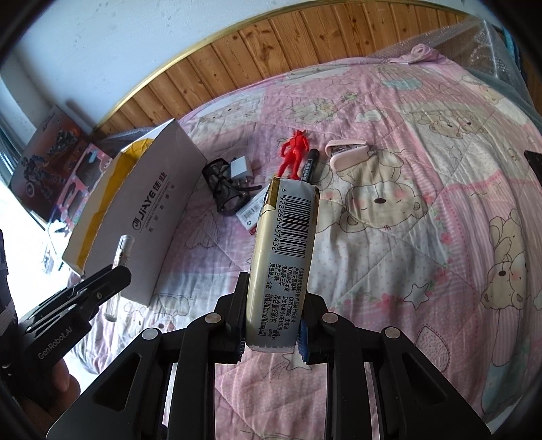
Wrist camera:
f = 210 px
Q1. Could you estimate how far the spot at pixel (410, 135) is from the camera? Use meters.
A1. 0.245 m

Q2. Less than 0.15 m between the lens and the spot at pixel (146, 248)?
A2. no

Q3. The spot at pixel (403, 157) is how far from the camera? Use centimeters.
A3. 23.2 cm

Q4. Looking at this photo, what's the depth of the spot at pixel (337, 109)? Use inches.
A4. 13.3 in

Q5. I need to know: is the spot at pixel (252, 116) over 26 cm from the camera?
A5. yes

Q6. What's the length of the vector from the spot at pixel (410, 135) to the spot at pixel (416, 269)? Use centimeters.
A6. 21.3 cm

